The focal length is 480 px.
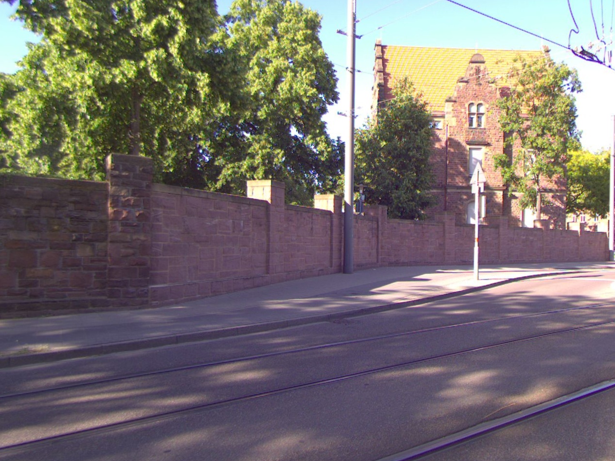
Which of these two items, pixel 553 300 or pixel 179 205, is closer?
pixel 179 205

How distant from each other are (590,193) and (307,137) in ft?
139

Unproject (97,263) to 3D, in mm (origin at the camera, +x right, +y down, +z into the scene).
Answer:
(-3791, 576, 9086)

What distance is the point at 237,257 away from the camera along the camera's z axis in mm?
12036

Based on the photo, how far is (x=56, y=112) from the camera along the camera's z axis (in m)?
15.7

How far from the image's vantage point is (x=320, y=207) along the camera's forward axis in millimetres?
16094

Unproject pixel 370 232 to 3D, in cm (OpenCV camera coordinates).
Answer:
(270, 7, 2044)

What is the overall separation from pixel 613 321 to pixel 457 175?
35.4 metres

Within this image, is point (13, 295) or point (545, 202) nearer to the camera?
point (13, 295)

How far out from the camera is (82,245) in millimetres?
8979

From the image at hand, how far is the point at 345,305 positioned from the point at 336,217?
7.60 meters

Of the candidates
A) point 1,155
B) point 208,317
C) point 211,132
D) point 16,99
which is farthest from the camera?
point 1,155

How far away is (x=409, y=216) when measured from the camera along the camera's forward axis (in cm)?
2615

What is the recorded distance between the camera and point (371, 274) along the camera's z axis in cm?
1567

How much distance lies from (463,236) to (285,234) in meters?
14.1

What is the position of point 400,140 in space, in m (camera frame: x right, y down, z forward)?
(5.10, -4.73, 25.86)

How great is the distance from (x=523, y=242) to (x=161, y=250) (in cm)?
2449

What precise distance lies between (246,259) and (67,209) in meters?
4.51

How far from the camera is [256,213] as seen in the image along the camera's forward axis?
12758mm

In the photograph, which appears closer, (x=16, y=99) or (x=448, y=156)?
(x=16, y=99)

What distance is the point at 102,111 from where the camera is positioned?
59.0 feet

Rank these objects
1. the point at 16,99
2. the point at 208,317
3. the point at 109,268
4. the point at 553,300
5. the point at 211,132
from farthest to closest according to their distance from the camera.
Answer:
the point at 211,132 → the point at 16,99 → the point at 553,300 → the point at 109,268 → the point at 208,317

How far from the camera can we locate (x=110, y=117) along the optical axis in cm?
1842
